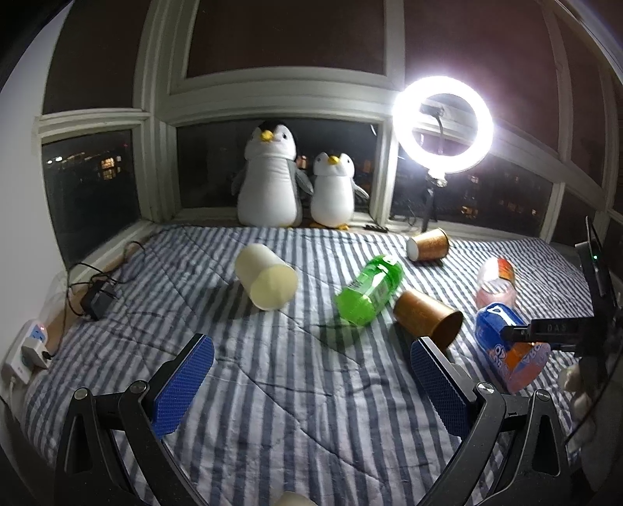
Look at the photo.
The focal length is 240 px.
**What is the position of the green bottle in inches, measured from the camera along the axes x right, y down, z forward?**
(3.0, 1.5, 12.3)

